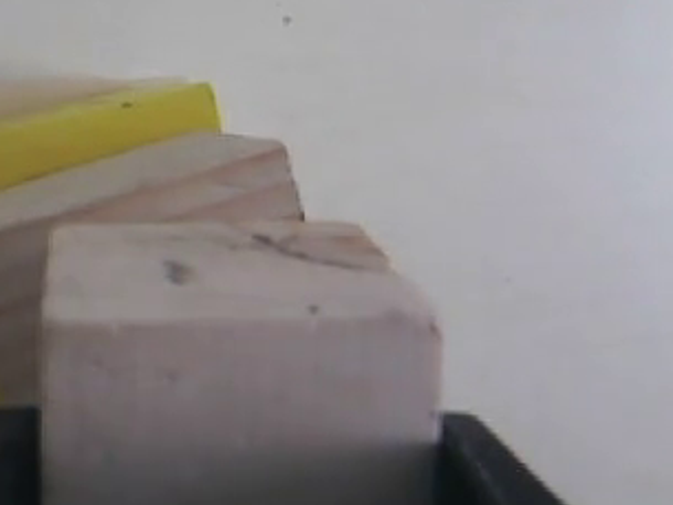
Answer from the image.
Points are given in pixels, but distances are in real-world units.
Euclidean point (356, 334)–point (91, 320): 3 centimeters
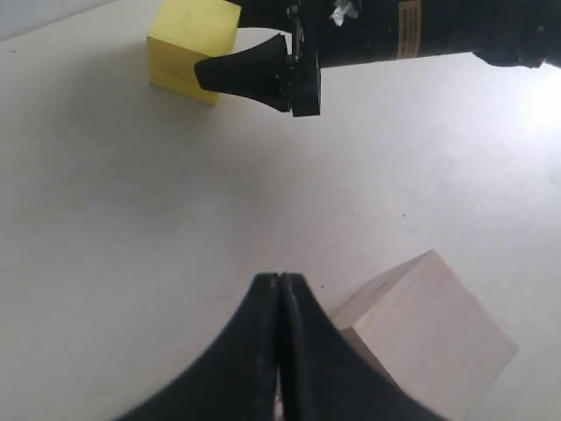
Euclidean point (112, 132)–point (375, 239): 23 centimeters
